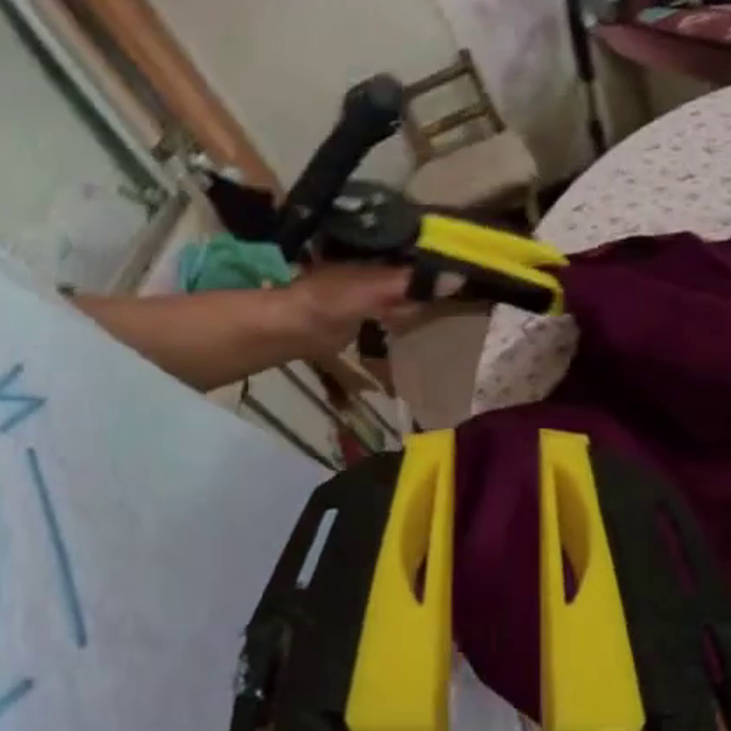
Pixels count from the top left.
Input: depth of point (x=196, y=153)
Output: ~91 cm
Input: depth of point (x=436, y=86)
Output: ~168 cm
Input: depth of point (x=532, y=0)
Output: ~146 cm
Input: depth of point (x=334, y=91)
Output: ~173 cm
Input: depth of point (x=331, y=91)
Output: ~174 cm
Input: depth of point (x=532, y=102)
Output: ~170 cm
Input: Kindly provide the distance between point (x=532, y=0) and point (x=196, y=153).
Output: ~137 cm
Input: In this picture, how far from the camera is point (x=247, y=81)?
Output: ~170 cm
